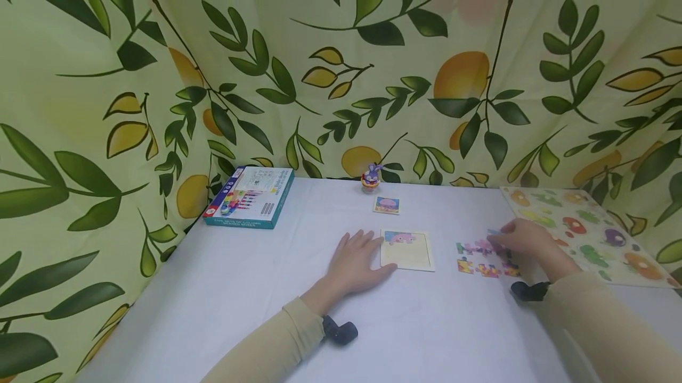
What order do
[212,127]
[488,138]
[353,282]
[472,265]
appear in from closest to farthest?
[353,282], [472,265], [488,138], [212,127]

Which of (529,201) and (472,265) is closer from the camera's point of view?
(472,265)

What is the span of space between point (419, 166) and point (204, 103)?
57.4 cm

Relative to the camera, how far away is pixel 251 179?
0.687 m

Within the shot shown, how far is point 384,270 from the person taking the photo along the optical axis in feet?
1.591

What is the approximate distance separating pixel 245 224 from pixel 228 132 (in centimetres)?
28.7

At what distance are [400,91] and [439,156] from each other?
21.5 centimetres

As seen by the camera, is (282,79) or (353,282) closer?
(353,282)

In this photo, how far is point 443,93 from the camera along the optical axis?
0.513m

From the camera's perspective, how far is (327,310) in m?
0.414

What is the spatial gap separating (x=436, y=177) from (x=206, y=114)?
0.641 metres

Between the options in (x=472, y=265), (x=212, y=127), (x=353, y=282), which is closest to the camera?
(x=353, y=282)

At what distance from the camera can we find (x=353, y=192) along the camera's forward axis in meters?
0.687

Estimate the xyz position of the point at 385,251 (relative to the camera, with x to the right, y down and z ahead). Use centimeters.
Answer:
(9.9, 14.4, 53.7)

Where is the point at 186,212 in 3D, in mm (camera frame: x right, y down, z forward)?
(-349, 52, 563)

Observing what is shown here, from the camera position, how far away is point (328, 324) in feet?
1.279

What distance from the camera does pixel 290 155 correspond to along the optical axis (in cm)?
70.8

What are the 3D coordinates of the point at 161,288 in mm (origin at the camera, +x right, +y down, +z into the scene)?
(-342, 207, 473)

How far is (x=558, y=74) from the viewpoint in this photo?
0.470 meters

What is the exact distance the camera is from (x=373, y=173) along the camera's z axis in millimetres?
642

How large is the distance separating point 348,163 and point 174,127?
40.7 cm

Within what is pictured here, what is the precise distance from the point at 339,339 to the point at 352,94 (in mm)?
518

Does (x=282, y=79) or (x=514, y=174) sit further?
(x=514, y=174)
